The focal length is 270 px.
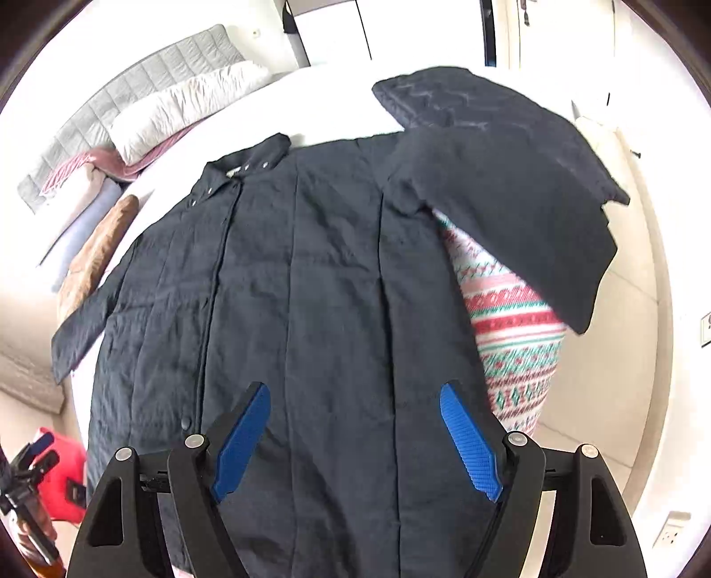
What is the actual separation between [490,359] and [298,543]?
240 millimetres

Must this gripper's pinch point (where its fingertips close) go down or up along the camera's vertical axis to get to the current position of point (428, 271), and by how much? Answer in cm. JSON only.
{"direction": "up", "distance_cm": 7.7}

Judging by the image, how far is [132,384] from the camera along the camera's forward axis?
0.30 meters

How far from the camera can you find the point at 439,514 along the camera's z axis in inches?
5.70

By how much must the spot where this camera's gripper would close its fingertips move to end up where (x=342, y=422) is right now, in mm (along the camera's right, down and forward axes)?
(-13, 56, 88)

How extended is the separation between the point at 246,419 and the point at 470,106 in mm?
549

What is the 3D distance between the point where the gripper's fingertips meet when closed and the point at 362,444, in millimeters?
100

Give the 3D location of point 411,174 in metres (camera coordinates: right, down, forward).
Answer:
(0.058, -0.147, 0.263)

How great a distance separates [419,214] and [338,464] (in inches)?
11.06

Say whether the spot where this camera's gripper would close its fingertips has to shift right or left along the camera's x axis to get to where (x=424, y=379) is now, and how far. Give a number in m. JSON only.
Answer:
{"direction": "right", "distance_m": 0.053}

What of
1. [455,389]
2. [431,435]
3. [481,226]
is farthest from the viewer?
[481,226]

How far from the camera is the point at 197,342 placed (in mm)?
306

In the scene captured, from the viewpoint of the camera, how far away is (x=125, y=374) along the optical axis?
0.31 meters

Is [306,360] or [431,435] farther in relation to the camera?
[306,360]

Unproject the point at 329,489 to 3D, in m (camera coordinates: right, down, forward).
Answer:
(-0.024, 0.149, 0.195)

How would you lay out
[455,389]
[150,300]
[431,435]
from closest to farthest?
[455,389]
[431,435]
[150,300]

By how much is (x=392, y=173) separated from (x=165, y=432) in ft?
1.42

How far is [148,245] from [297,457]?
51.8cm

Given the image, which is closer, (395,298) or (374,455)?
(374,455)

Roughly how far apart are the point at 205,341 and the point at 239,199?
262 millimetres

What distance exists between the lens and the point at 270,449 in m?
0.22

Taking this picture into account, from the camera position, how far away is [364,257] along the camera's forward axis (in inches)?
11.74

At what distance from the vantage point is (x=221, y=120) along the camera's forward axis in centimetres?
86.8

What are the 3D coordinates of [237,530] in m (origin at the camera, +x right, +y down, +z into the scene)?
(-0.115, 0.210, 0.181)

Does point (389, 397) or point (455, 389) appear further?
point (389, 397)

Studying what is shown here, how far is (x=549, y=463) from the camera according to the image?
2.36 inches

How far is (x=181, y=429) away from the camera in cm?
24.9
